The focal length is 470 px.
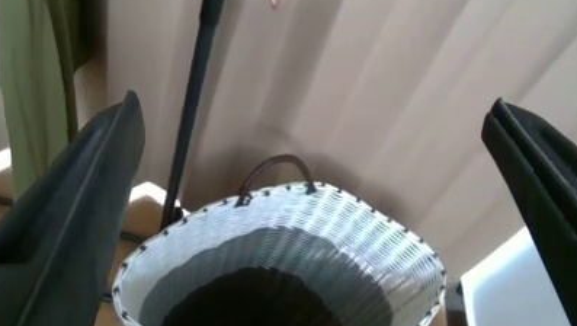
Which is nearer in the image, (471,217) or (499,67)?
(499,67)

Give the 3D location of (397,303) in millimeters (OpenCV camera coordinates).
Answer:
(212, 271, 940)

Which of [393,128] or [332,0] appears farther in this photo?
[393,128]

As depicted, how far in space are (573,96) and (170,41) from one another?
737 mm

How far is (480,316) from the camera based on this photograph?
1231 mm

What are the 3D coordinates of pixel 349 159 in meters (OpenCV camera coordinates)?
(0.135, -0.008, 1.046)

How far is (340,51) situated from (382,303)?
0.506 m

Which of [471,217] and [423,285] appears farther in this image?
[471,217]

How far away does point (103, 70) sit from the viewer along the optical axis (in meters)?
0.909

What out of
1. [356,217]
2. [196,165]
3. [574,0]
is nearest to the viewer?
[574,0]

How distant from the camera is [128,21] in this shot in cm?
82.3

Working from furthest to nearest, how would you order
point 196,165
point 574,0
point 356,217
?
point 196,165 → point 356,217 → point 574,0

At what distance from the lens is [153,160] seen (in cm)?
115.7

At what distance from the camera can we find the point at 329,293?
3.504ft

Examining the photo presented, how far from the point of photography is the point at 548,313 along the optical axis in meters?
1.035

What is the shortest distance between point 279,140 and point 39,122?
0.555m

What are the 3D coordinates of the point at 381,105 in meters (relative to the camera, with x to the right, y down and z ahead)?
(0.181, -0.111, 0.915)

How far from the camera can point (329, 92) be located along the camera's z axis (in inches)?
35.74

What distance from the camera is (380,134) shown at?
0.977 m

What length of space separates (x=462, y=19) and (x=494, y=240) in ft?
2.135

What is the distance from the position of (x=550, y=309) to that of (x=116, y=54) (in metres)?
1.030

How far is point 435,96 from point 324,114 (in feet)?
0.698

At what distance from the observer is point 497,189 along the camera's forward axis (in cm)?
105.5
